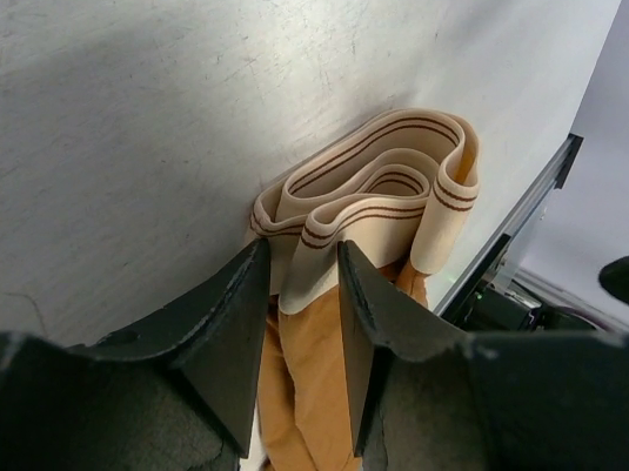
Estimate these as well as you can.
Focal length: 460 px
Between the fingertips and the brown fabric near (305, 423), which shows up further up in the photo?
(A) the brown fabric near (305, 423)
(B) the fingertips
(B) the fingertips

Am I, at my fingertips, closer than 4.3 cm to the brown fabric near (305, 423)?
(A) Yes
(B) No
(B) No

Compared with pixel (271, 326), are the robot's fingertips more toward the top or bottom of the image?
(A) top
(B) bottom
(A) top

